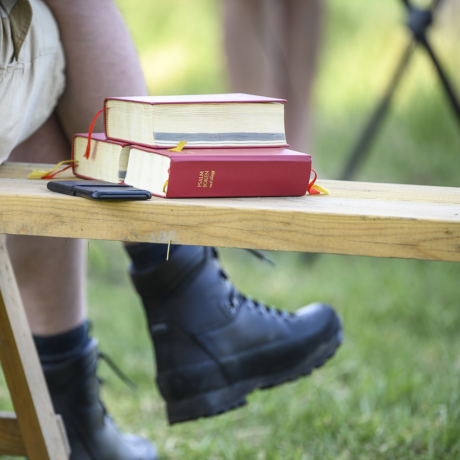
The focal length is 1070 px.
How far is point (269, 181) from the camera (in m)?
1.152
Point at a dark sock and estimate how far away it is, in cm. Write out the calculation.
Position in the image: (148, 253)
Edges: (130, 257), (182, 244)
Span in pixels = √((182 − 130)² + (257 − 244)²) = 54 px
Physical span ≈ 7.2 cm
Distance from the camera = focal length × physical span ÷ span in pixels = 1070 × 7.2 ÷ 54 = 142.7 cm
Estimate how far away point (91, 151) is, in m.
1.280
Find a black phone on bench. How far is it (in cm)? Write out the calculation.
Position in the image: (99, 190)
Edges: (47, 185), (150, 196)
Span in pixels = √((150 − 47)² + (196 − 185)²) = 104 px
Physical span ≈ 10.8 cm
Distance from the camera = focal length × physical span ÷ span in pixels = 1070 × 10.8 ÷ 104 = 111.1 cm
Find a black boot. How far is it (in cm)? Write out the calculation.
Position in the image: (224, 336)
Edges: (146, 311), (320, 365)
Span in pixels = √((320 − 146)² + (365 − 311)²) = 182 px
Physical span ≈ 24.5 cm
Distance from the camera = focal length × physical span ÷ span in pixels = 1070 × 24.5 ÷ 182 = 144.0 cm
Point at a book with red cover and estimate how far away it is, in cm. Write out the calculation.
Position in the image: (218, 171)
Edges: (128, 171), (308, 173)
Span in pixels = √((308 − 128)² + (173 − 171)²) = 180 px
Physical span ≈ 19.2 cm
Distance from the camera = focal length × physical span ÷ span in pixels = 1070 × 19.2 ÷ 180 = 114.1 cm
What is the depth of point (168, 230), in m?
1.100
